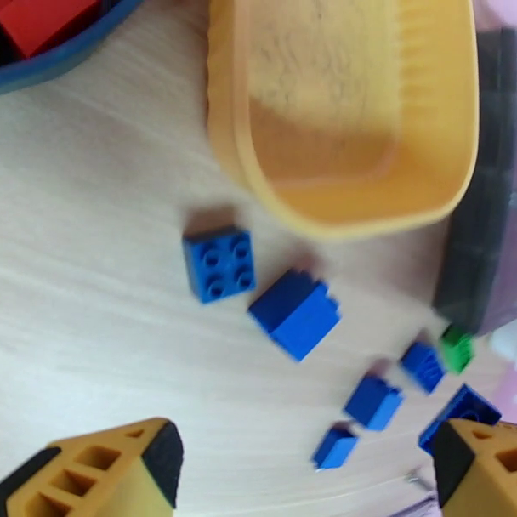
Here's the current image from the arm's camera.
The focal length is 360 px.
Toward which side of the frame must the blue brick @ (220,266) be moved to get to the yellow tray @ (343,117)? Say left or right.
right

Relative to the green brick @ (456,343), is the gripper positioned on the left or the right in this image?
left

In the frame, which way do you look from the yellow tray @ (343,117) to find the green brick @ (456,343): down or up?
down

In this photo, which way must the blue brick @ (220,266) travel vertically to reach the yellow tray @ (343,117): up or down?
up

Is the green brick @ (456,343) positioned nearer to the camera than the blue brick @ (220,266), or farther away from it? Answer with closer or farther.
farther

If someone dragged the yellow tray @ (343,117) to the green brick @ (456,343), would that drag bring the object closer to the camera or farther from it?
farther

